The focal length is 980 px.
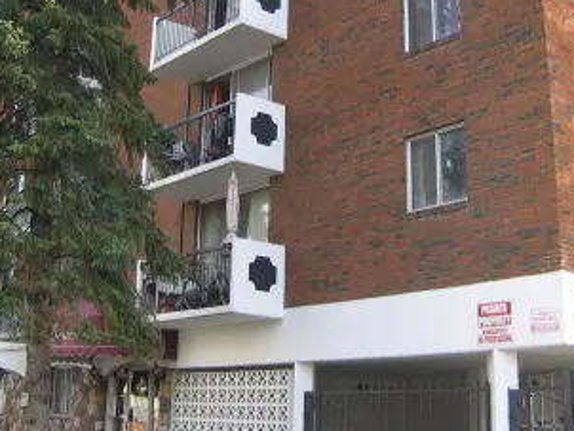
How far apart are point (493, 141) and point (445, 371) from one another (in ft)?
23.1

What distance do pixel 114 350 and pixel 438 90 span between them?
899 cm

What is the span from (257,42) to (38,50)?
5.06 meters

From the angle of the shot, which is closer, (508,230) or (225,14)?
(508,230)

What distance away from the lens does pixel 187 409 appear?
69.7 feet

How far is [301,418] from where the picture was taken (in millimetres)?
18123

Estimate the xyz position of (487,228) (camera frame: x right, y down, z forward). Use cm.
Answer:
(311, 20, 1530)

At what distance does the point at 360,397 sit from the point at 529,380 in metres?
4.74

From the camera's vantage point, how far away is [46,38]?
1654 centimetres

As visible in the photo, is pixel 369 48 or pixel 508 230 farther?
pixel 369 48

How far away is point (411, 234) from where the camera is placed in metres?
16.6

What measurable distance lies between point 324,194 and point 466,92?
3.73m

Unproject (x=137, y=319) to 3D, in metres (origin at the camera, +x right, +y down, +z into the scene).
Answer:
(-2.51, 1.75, 16.70)

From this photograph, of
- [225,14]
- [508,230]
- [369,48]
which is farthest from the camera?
[225,14]

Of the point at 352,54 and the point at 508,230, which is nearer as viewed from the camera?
the point at 508,230

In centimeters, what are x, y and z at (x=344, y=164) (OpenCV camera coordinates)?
(107, -95, 1819)

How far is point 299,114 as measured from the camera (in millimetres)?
19533

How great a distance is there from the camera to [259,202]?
2051 cm

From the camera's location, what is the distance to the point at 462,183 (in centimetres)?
1611

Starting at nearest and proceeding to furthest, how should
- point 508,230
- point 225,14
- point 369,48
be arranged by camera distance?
point 508,230
point 369,48
point 225,14

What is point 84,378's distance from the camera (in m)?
25.2

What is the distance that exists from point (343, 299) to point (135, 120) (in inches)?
191

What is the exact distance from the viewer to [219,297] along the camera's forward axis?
18825mm
